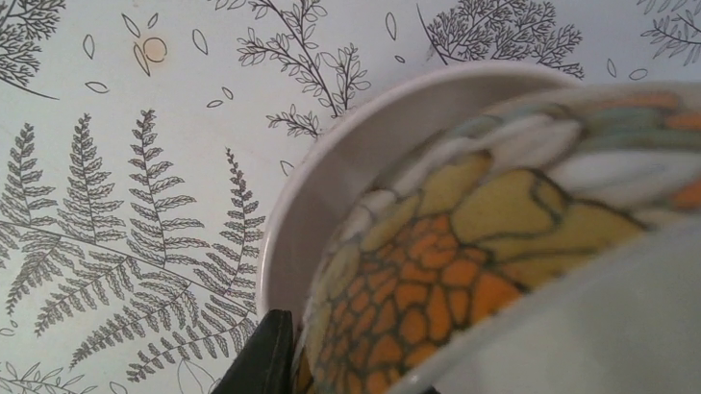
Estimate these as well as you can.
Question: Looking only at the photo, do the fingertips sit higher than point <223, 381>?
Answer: Yes.

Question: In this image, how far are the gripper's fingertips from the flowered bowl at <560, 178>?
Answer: 2.4 inches.

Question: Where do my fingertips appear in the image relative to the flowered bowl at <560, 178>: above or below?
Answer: Below.

